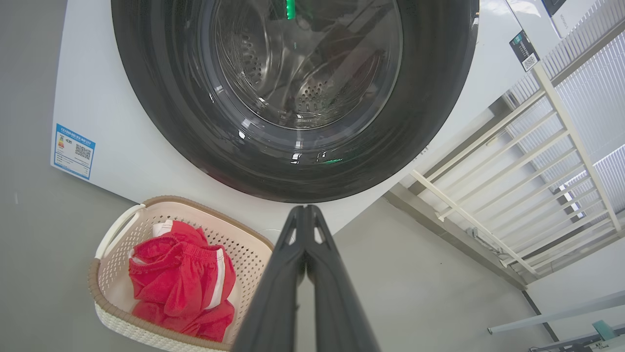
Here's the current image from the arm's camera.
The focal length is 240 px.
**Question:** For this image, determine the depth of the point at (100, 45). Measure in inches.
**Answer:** 13

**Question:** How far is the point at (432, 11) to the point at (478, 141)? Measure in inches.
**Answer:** 58

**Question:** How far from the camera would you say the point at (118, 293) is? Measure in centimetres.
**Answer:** 38

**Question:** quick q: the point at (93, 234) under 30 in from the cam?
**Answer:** Yes.

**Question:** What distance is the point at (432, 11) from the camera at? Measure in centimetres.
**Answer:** 30

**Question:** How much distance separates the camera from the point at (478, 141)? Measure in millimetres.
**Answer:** 1482

